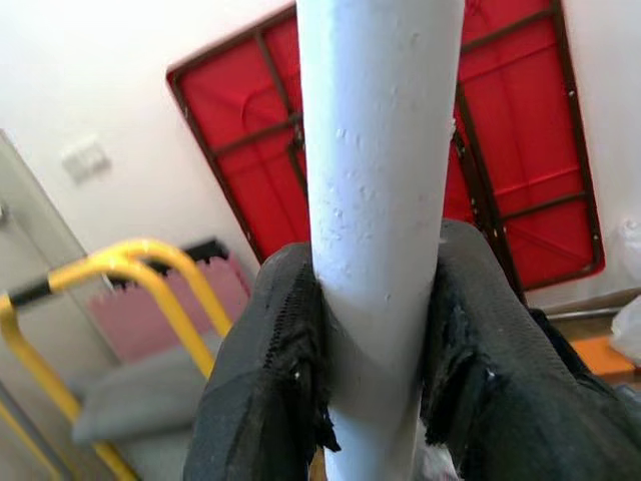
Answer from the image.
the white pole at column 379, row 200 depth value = 6 centimetres
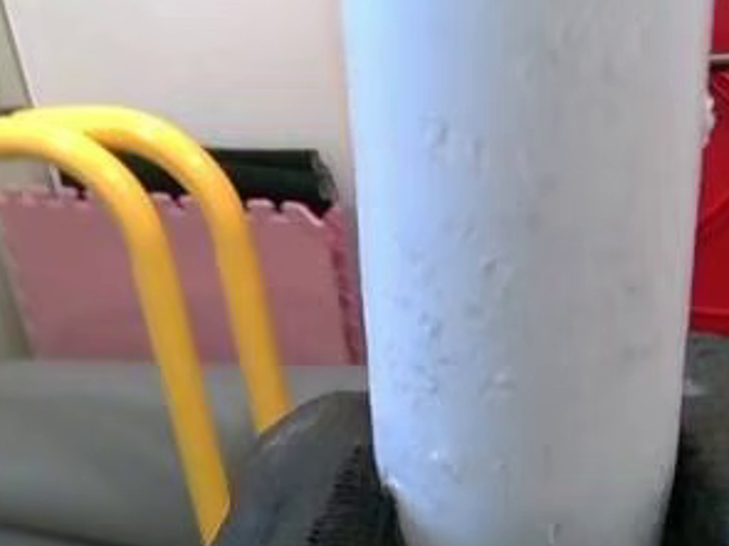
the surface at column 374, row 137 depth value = 6 centimetres
